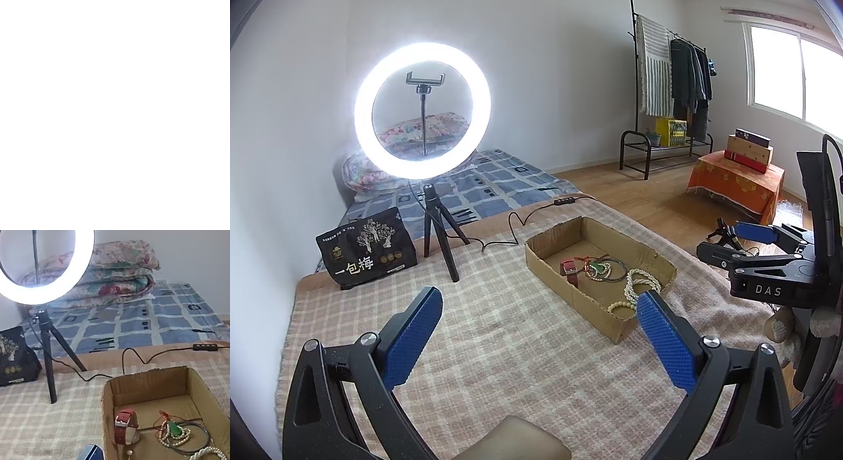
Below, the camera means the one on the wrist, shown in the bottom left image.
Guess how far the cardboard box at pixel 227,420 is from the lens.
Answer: 11.6in.
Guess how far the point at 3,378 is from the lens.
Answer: 24.2in.
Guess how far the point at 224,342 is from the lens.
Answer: 25.3in.
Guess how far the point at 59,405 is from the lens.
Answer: 19.8in.
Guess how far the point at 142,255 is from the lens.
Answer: 43.1in.
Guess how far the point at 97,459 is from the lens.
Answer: 4.1in.
